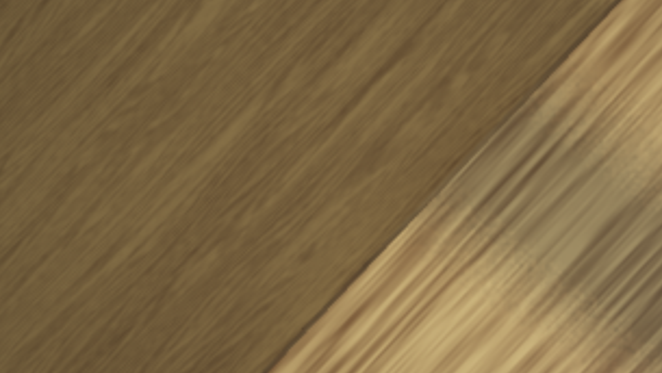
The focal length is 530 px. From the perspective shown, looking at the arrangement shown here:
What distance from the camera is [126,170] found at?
3.424 feet

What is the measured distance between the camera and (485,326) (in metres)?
0.164

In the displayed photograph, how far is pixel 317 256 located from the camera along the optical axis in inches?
37.32

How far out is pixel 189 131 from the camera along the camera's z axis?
1023 millimetres

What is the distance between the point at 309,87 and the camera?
980 mm

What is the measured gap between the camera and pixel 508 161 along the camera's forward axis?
0.167 meters

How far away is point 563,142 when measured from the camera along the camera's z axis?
164 mm

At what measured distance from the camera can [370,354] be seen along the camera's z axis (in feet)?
0.565
